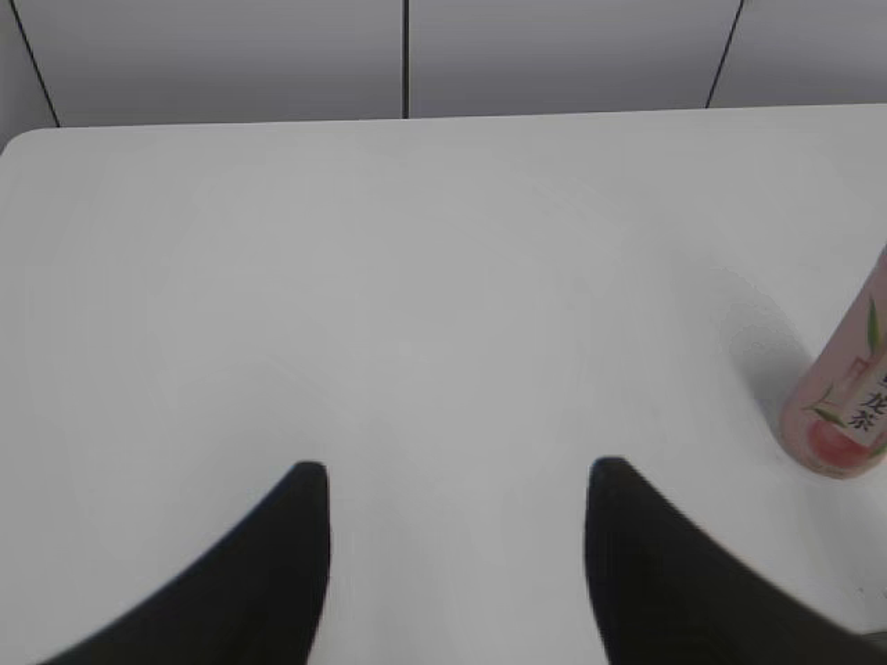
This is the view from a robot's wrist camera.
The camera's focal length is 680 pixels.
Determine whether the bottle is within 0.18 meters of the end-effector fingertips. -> no
